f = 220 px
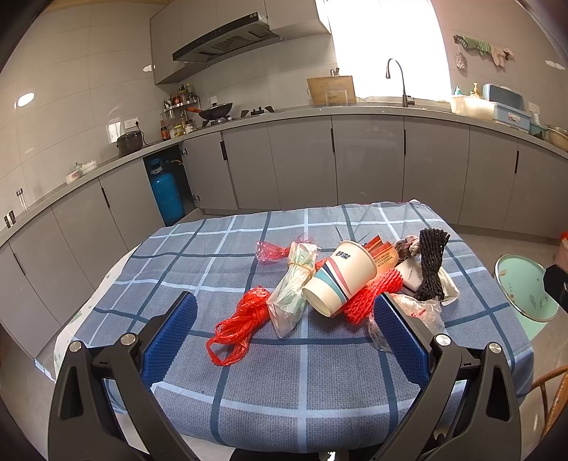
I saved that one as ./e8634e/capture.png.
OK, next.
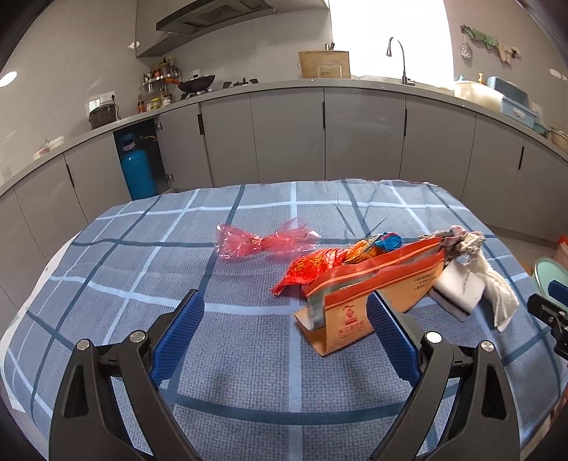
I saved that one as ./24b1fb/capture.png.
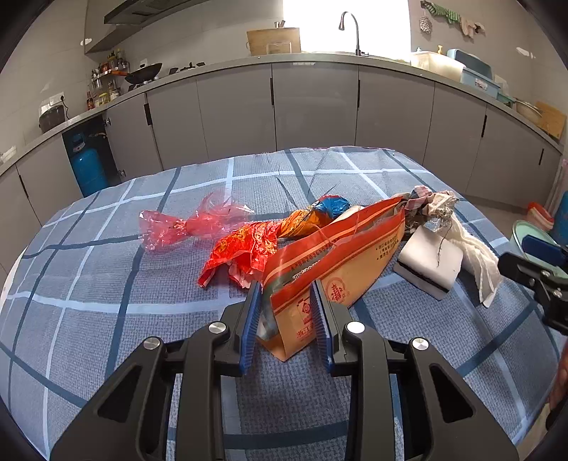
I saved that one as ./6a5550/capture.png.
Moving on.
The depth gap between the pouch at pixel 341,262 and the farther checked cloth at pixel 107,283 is 3.4 centimetres.
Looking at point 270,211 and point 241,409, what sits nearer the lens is point 241,409.
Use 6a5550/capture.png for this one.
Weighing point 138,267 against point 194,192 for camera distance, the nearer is point 138,267.
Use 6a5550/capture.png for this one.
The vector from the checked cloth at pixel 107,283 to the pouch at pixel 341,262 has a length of 23.2 centimetres.
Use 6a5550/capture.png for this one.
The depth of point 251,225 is 18.2 centimetres.
